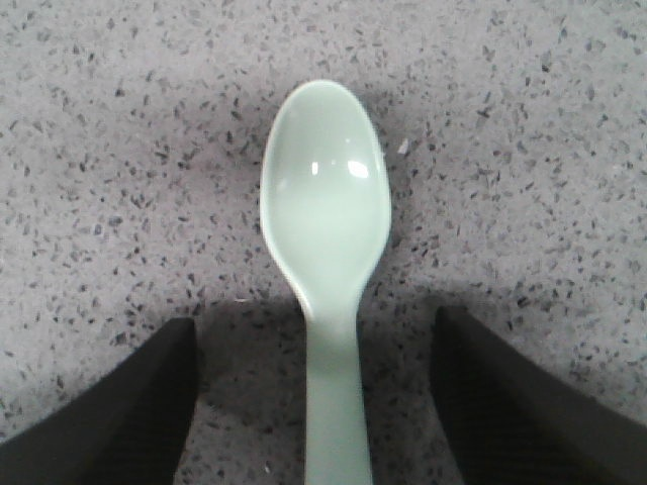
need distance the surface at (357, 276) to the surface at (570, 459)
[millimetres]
around 59 millimetres
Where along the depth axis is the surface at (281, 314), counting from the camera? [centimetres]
around 12 centimetres
